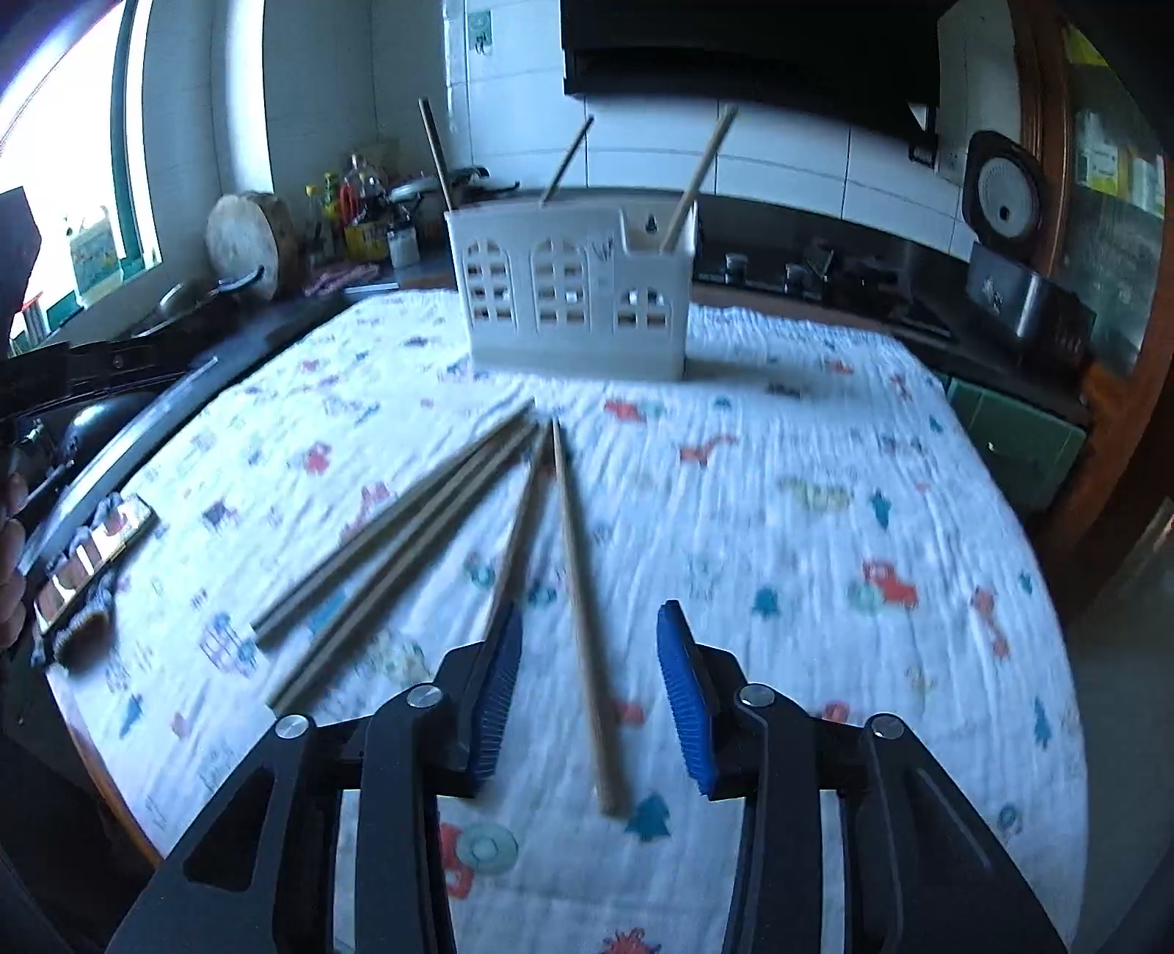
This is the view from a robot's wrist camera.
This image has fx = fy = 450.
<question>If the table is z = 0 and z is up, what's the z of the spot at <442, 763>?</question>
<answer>0.095 m</answer>
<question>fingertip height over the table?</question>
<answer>0.057 m</answer>
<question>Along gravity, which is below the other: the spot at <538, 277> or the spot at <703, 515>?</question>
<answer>the spot at <703, 515></answer>
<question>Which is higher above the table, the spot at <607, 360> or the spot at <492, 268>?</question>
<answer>the spot at <492, 268></answer>
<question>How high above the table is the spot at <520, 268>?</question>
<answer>0.093 m</answer>
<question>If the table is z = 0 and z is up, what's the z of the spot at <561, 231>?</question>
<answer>0.123 m</answer>
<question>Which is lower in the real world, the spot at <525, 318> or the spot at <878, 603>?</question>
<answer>the spot at <878, 603></answer>
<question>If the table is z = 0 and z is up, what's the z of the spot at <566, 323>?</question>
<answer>0.047 m</answer>
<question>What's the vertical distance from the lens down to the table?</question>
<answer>0.172 m</answer>
